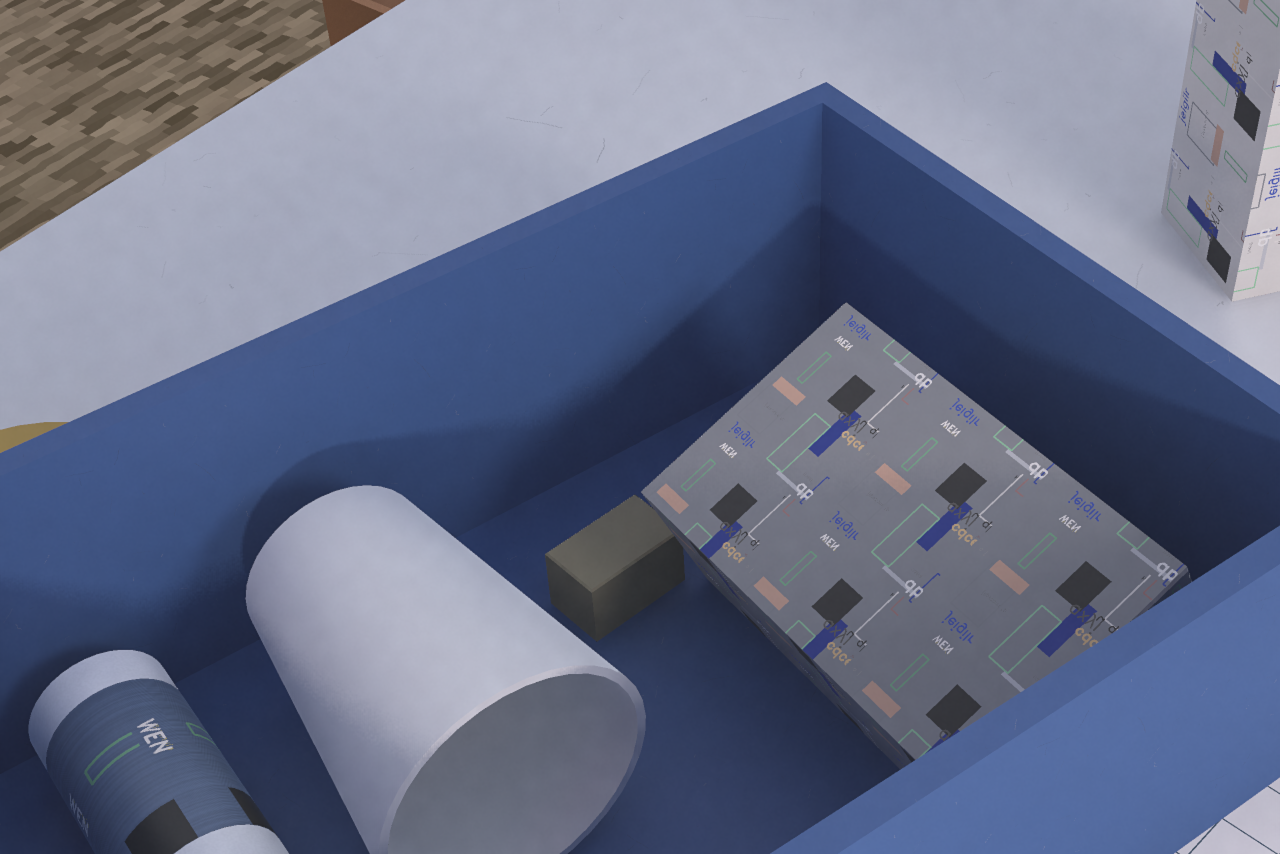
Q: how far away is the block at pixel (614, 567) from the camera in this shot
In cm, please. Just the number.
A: 64.3
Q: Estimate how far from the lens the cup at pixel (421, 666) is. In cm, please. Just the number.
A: 53.7
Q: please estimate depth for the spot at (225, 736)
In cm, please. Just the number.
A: 63.2
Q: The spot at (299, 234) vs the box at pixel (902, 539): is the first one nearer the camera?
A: no
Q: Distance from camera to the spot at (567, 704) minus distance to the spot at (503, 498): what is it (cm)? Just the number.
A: -10.1
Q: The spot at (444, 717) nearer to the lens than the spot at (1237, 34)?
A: yes
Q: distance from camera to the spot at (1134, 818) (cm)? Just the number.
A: 54.8
